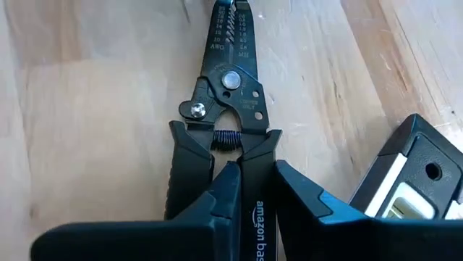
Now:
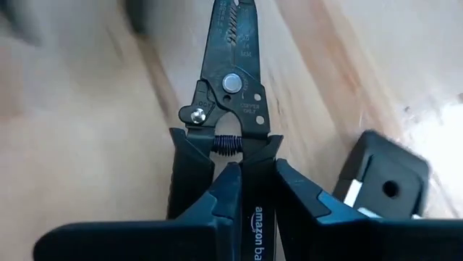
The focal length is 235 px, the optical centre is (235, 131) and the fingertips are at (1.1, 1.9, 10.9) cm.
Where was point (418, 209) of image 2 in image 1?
[458, 195]
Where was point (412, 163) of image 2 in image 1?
[453, 153]
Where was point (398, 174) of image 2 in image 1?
[441, 159]
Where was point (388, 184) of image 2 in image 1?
[431, 166]
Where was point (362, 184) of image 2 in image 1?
[407, 160]
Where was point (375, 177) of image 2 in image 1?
[418, 157]
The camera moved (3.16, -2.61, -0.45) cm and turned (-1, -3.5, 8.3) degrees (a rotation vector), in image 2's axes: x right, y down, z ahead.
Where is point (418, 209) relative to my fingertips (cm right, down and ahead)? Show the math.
Same point in image 1: (458, 195)
Lens distortion: small
Corrected for the turn = (458, 195) rotated by (1, 3.5, -8.3) degrees = (493, 159)
Disparity in x = 493 - 418 = 75 px
Pixels from centre = 493 - 235 = 258 px
Depth = (focal length * move right - pixels from centre * move ahead) / disparity = (235 * 3.16 - 258 * (-0.45)) / 75 = (742.6 - (-116.1)) / 75 = 858.7 / 75 = 11.4 cm
Right of the camera ≈ 9.0 cm
Down from the camera ≈ 3.9 cm
Offset = (right, down, depth) - fingertips = (9.0, 3.9, 11.4) - (1.1, 1.9, 10.9) = (7.9, 2.0, 0.5) cm
Is that point where the fingertips would close? no
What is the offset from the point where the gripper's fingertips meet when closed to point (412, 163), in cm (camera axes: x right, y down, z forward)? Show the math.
Same point in image 1: (453, 153)
Lens distortion: small
Corrected for the turn = (453, 153) rotated by (1, 3.5, -8.3) degrees = (482, 115)
Disparity in x = 482 - 412 = 70 px
Pixels from centre = 482 - 235 = 247 px
Depth = (focal length * move right - pixels from centre * move ahead) / disparity = (235 * 3.16 - 247 * (-0.45)) / 70 = (742.6 - (-111.15)) / 70 = 853.75 / 70 = 12.2 cm
Right of the camera = (x - centre x) * depth / focal length = (412 - 235) * 12.2 / 235 = 9.2 cm
Down from the camera = (y - centre y) * depth / focal length = (163 - 131) * 12.2 / 235 = 1.7 cm
Offset = (right, down, depth) - fingertips = (9.2, 1.7, 12.2) - (1.1, 1.9, 10.9) = (8.1, -0.2, 1.3) cm
Is that point where the fingertips would close? no
